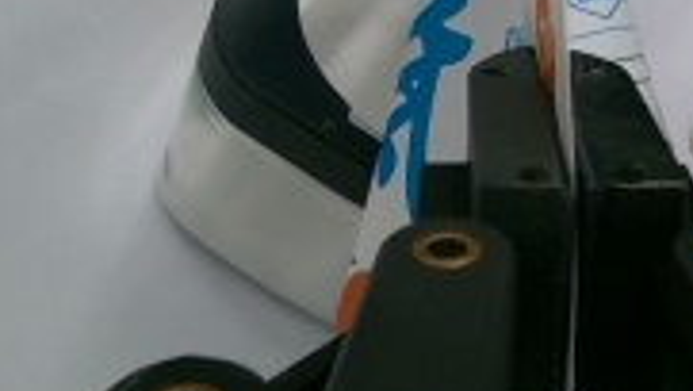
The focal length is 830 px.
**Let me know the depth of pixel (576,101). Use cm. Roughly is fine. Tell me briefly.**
In this image, the depth of pixel (576,101) is roughly 9cm.

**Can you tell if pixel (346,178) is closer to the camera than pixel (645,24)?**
yes

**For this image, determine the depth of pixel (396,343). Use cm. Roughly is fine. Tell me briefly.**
In this image, the depth of pixel (396,343) is roughly 6cm.

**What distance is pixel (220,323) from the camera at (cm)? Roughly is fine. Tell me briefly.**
The distance between the lens and pixel (220,323) is 21cm.

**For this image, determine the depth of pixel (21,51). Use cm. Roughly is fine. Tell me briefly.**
Relative to the camera, pixel (21,51) sits at a depth of 22cm.

